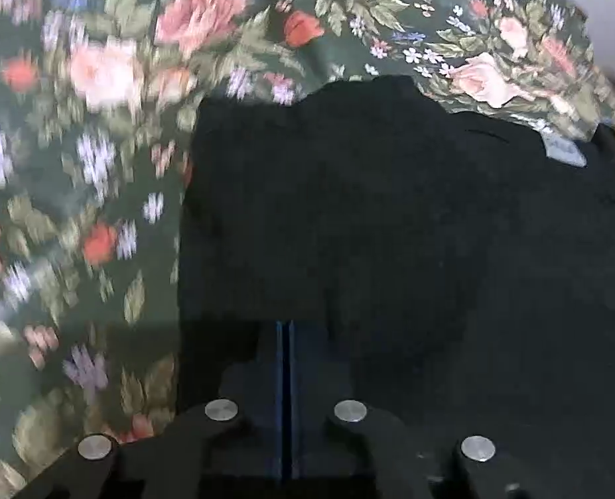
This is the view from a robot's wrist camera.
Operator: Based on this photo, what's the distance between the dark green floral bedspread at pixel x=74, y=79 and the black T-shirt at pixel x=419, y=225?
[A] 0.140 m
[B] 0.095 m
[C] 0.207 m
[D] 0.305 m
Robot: C
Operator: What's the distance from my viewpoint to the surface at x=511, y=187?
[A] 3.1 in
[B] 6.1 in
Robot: B
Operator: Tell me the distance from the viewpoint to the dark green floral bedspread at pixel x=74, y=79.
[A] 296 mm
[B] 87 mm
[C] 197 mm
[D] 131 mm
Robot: C
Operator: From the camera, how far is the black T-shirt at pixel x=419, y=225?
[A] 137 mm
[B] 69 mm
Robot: A
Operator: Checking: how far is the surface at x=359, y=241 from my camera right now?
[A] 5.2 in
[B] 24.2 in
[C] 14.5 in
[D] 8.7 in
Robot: A
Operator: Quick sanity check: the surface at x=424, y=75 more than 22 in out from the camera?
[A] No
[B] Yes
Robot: A
